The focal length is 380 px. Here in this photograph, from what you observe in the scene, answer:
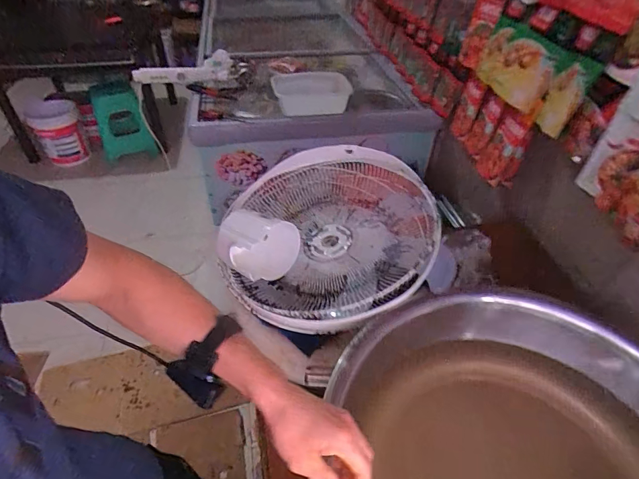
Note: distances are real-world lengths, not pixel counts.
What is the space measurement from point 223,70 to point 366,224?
1231mm

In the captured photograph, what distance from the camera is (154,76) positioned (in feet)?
5.093

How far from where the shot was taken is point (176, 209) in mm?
1817

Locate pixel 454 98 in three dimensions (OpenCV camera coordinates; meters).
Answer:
(0.495, -0.520, 1.409)

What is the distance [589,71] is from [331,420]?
86.8cm

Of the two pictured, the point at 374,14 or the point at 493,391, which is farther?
the point at 374,14

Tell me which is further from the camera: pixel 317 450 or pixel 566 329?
pixel 566 329

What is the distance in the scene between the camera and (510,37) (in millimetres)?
1021

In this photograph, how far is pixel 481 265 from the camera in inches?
34.79

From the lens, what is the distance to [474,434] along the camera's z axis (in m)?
0.679

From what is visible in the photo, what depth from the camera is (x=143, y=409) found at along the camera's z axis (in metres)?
1.420

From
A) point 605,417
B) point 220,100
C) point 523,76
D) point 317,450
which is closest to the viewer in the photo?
point 317,450

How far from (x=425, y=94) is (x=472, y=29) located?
35.2cm

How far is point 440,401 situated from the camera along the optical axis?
2.335 feet

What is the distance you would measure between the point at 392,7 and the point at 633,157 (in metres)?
1.449

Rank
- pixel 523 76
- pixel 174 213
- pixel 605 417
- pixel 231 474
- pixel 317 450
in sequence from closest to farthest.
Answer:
pixel 317 450 → pixel 605 417 → pixel 523 76 → pixel 231 474 → pixel 174 213

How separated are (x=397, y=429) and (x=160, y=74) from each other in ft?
4.951

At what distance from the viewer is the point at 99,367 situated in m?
1.484

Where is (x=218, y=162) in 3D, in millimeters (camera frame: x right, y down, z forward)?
(-398, -302, 1508)

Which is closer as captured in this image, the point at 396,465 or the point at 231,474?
the point at 396,465

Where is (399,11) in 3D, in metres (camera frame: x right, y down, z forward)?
(0.368, -1.057, 1.772)

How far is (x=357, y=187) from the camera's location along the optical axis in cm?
92.8

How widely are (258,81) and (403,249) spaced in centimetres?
147.5
